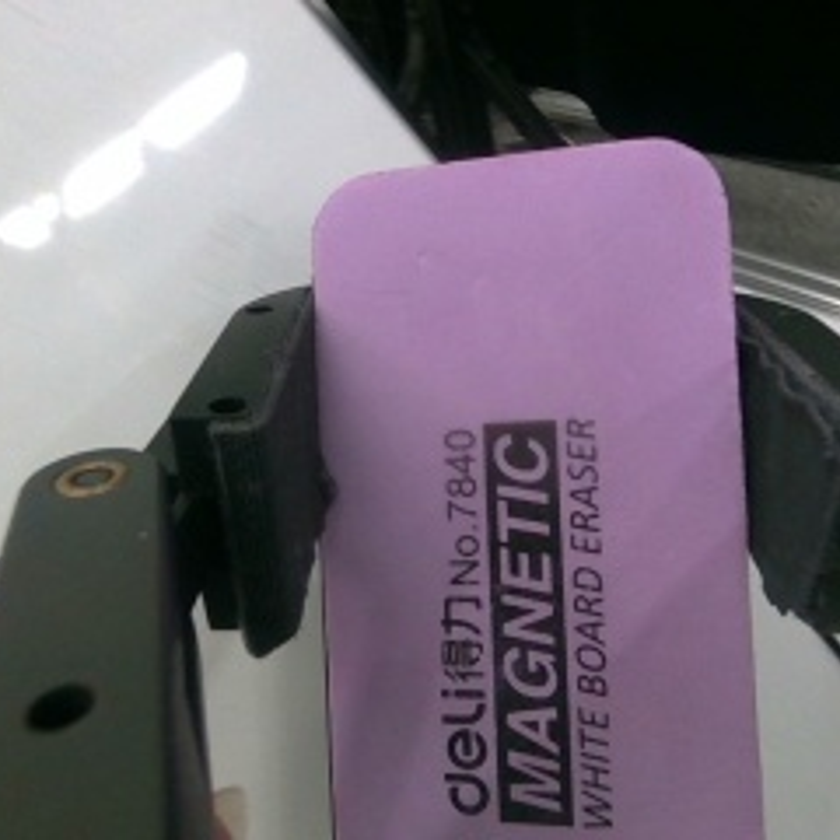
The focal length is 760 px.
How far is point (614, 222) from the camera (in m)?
0.094
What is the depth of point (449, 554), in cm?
9.9
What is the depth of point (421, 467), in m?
0.099
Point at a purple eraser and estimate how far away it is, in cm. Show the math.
Position in the image: (533, 551)
Edge pixels: (334, 506), (740, 487)
Apparent size = sqrt((740 - 334)**2 + (506 - 487)**2) = 406 px
Physical size ~ 5.2 cm
Distance = focal length * physical size / apparent size = 760 * 5.2 / 406 = 9.7 cm
